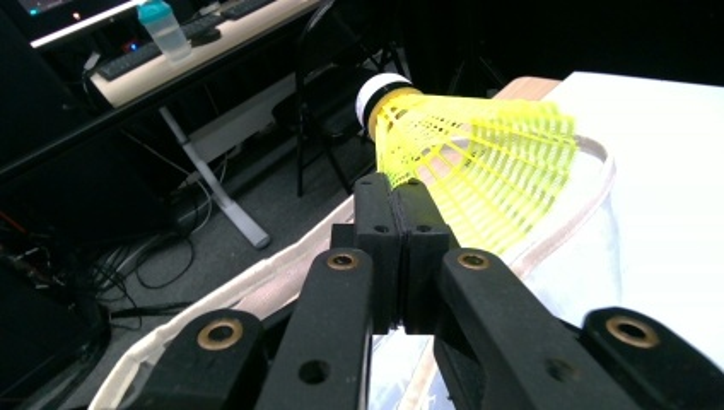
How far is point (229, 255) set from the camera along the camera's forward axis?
1.537m

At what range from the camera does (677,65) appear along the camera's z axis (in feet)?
3.187

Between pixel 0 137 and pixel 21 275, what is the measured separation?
0.459 metres

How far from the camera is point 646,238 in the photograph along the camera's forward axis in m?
0.376

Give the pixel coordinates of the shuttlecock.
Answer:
(478,163)

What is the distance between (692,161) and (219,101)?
1.573 meters

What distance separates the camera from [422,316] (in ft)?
0.285

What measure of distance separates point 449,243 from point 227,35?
1.223 m

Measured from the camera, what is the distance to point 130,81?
3.479 ft

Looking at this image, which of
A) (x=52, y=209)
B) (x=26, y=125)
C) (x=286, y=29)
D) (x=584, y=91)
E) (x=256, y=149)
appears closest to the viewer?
(x=584, y=91)

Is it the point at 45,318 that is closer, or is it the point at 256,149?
the point at 45,318

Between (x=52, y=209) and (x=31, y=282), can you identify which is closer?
(x=31, y=282)

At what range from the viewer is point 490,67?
1506 millimetres

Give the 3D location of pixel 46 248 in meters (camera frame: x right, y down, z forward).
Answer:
(-1.263, 0.173, 1.472)

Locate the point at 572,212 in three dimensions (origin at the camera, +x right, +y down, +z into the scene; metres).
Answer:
(0.106, 0.004, 0.185)

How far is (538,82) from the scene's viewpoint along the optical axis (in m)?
0.668

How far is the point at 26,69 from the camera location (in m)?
1.093

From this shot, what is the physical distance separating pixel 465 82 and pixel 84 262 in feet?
6.182
